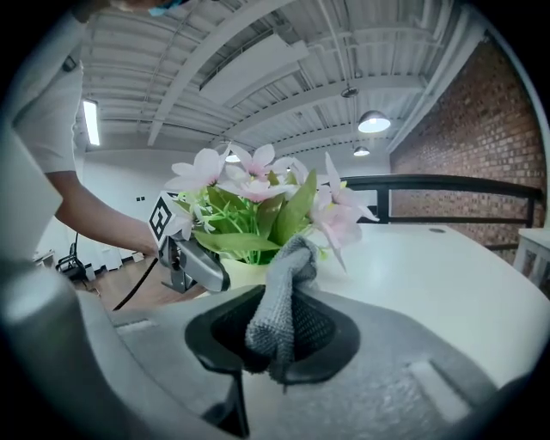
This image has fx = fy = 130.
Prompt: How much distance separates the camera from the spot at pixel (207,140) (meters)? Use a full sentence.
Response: Relative to the camera, the spot at pixel (207,140) sits at a depth of 3.48 m.

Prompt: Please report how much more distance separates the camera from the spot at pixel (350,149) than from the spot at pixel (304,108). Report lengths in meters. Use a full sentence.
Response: From the camera, the spot at pixel (350,149) is more distant than the spot at pixel (304,108) by 2.43 m.

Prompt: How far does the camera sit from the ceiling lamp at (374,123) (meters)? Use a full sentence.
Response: From where the picture was taken, the ceiling lamp at (374,123) is about 1.37 m away.

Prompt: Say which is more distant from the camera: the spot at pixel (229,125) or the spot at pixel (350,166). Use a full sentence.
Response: Given the spot at pixel (229,125) and the spot at pixel (350,166), the farther one from the lens is the spot at pixel (350,166).

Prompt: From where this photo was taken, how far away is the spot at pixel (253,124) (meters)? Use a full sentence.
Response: The spot at pixel (253,124) has a depth from the camera of 2.67 m.

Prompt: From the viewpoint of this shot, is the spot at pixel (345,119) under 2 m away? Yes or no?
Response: No

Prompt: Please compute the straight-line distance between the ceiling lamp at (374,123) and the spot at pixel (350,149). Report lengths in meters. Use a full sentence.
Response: A straight line from the ceiling lamp at (374,123) to the spot at pixel (350,149) would be 3.91 m long.

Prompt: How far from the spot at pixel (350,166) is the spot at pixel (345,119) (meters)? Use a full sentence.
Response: The real-world distance between the spot at pixel (345,119) and the spot at pixel (350,166) is approximately 2.24 m.

